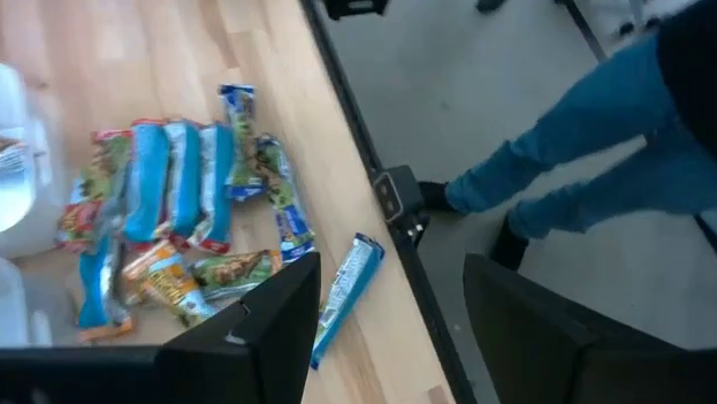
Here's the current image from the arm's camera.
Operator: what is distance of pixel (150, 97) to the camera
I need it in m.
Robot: 0.38
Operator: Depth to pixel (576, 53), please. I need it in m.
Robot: 1.79
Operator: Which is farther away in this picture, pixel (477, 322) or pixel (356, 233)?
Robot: pixel (356, 233)
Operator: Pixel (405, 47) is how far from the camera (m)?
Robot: 1.56
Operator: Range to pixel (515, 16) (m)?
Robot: 1.77
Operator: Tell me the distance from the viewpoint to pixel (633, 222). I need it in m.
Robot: 1.55
